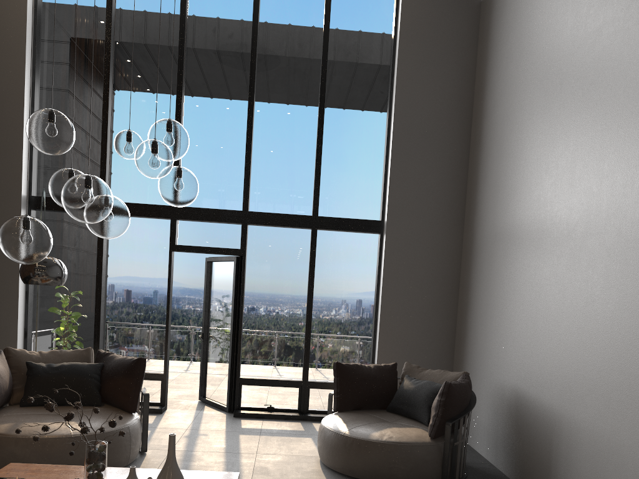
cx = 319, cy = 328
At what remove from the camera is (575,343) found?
13.0ft

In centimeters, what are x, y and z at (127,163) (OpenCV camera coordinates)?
(-233, -201, 664)

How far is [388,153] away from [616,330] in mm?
4035

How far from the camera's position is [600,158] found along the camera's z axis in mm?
3769

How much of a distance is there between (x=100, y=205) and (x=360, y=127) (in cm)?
483

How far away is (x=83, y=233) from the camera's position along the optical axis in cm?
666

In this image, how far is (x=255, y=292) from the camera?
6834 millimetres

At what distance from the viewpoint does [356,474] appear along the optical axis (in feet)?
15.2

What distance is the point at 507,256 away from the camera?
5281mm

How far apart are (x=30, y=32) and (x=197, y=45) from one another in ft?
6.21

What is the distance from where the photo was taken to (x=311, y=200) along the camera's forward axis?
680cm

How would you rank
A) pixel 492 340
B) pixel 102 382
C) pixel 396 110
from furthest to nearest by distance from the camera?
pixel 396 110
pixel 492 340
pixel 102 382

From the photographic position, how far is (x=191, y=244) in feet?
22.1

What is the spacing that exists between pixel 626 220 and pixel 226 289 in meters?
4.77

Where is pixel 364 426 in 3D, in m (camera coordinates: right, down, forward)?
(0.40, 0.87, 4.83)

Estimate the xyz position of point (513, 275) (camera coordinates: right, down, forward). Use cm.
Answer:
(182, -50, 512)

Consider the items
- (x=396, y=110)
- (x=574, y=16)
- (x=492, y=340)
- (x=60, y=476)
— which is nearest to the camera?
(x=60, y=476)

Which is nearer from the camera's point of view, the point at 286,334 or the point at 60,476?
the point at 60,476

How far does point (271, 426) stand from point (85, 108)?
4.41 meters

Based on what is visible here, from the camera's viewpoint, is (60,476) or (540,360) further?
(540,360)

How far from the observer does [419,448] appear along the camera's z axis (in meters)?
4.52

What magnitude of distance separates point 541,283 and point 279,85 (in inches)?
162

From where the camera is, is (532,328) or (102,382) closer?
(532,328)
